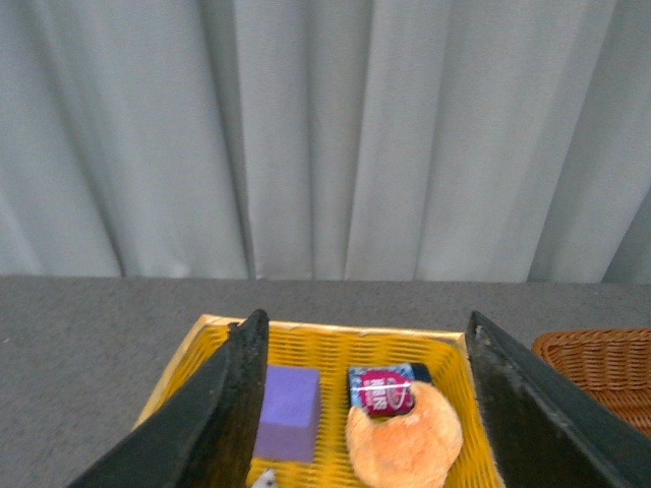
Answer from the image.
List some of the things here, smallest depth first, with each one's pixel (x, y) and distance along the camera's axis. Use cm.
1. orange plush toy: [418, 447]; 31.2 cm
2. purple block: [288, 427]; 32.0 cm
3. brown wicker basket: [613, 366]; 41.0 cm
4. yellow bin: [329, 349]; 41.7 cm

